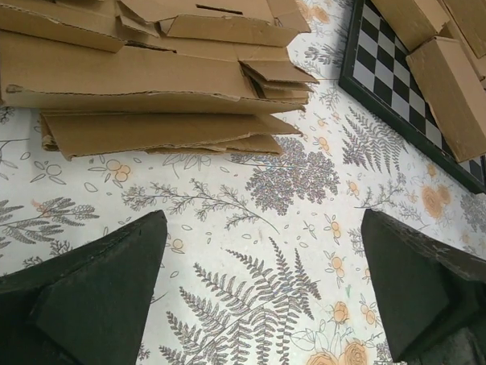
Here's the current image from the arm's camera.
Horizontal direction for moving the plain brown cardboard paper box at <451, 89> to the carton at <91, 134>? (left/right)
Left

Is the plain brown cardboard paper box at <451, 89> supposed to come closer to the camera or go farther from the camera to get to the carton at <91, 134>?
Closer

